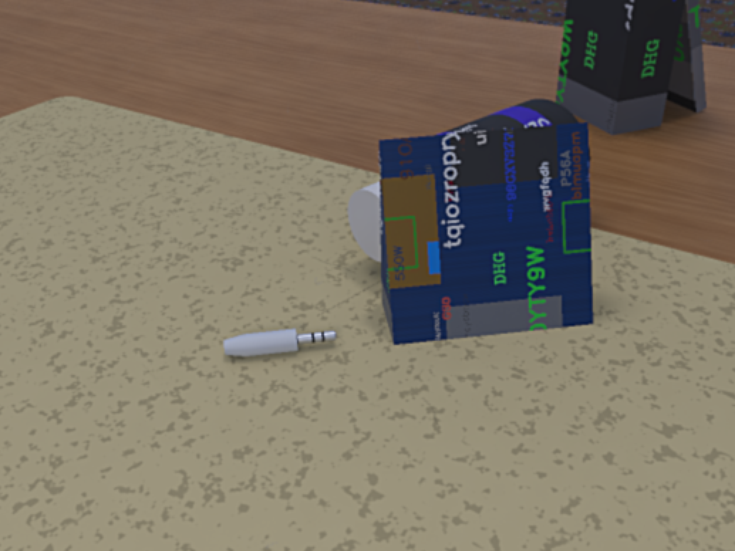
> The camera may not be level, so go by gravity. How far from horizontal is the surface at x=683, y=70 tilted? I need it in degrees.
71 deg.
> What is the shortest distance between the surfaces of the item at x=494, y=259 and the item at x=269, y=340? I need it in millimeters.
20 mm.
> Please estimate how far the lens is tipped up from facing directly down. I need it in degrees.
56 deg.
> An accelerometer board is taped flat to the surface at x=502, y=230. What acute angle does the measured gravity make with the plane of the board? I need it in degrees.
22 deg.
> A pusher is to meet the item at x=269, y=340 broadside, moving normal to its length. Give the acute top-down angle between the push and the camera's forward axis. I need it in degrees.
9 deg.
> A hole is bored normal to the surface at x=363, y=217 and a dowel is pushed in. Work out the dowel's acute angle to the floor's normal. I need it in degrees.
90 deg.
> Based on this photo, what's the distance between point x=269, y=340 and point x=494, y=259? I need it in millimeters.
84 mm.
